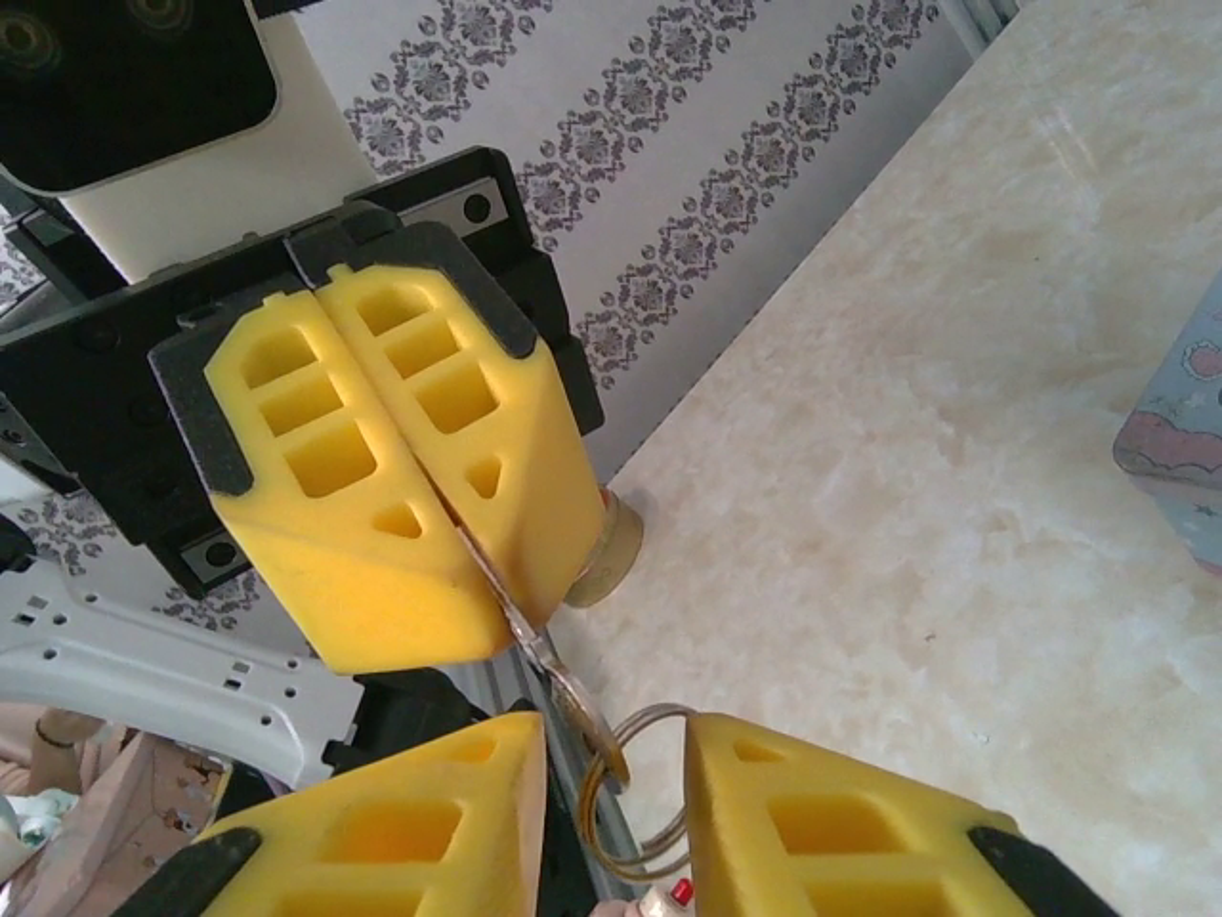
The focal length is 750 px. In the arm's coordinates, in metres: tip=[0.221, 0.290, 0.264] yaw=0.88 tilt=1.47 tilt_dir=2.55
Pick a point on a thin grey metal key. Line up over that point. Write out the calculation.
Thin grey metal key: at (520, 621)
Spot straight below the gripper: (616, 750)
Error right in the picture ≈ -0.001 m
Error up in the picture ≈ 0.011 m
Picture right, in the arm's axes = (cos(yaw), sin(yaw)) = (cos(0.88), sin(0.88)) = (0.637, 0.771)
Picture up, in the arm's axes = (-sin(yaw), cos(yaw)) = (-0.771, 0.637)
Move = error right × picture right + error up × picture up = -0.001 × (0.637, 0.771) + 0.011 × (-0.771, 0.637) = (-0.009, 0.006) m
New position = tip + move = (0.221, 0.290) + (-0.009, 0.006) = (0.212, 0.296) m
Length of the move = √((-0.009)² + 0.006²) = 0.011 m
Lined up before the move (within 0.02 m)? 0.011 < 0.02, so yes
